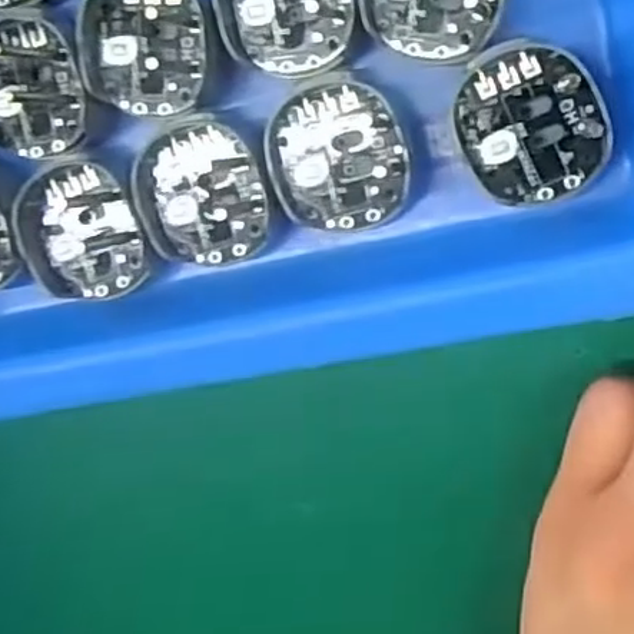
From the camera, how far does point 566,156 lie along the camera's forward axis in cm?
14.6

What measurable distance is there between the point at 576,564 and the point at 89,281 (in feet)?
0.398

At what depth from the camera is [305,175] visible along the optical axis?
15.7cm

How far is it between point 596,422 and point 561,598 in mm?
39

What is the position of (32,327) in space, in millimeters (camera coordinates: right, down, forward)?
(-56, 1, 181)

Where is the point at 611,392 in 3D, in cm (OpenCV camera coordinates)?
(6.8, 1.7, 20.0)

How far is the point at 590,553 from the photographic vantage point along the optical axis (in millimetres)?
195

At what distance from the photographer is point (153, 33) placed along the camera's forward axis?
0.526 ft

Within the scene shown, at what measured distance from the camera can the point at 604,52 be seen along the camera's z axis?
0.474 ft

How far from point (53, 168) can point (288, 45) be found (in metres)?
0.052

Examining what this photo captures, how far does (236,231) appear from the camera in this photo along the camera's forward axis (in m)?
0.163

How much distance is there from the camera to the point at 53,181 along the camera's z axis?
17.1 centimetres

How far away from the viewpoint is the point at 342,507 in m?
0.523

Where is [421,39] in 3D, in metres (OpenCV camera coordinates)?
(0.018, -0.048, 0.148)

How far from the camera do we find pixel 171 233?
16.6 centimetres
